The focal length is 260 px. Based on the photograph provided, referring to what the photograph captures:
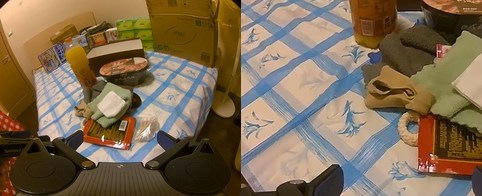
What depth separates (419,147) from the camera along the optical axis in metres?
0.319

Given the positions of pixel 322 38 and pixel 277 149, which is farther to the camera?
pixel 322 38

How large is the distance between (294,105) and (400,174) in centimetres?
19.9

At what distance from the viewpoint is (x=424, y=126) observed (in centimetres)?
33.7

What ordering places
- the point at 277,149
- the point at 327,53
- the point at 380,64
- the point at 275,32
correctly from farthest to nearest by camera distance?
1. the point at 275,32
2. the point at 327,53
3. the point at 380,64
4. the point at 277,149

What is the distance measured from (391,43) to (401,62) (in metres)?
0.039

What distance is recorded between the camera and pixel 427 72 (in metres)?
0.367

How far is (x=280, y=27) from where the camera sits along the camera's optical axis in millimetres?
564

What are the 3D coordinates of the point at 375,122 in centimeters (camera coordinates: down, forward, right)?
(3.4, 36.8, 2.0)

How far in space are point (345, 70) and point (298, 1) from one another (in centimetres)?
31.9

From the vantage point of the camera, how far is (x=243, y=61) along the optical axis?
0.499m

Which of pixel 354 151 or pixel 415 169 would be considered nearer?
pixel 415 169

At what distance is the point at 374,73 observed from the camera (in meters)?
0.426

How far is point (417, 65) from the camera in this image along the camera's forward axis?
40.6 centimetres

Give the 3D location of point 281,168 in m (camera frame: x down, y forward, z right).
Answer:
(0.093, 0.332, -0.110)

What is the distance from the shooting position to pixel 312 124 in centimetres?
37.7

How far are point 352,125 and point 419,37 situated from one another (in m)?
0.189

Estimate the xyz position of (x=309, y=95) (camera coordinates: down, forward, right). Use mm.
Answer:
(-4, 416, -84)

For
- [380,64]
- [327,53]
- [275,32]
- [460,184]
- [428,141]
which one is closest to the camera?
[460,184]

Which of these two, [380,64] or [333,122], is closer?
[333,122]

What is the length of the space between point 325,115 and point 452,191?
0.208 metres

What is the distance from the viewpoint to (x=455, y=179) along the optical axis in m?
0.294

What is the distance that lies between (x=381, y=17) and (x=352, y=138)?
0.216 m
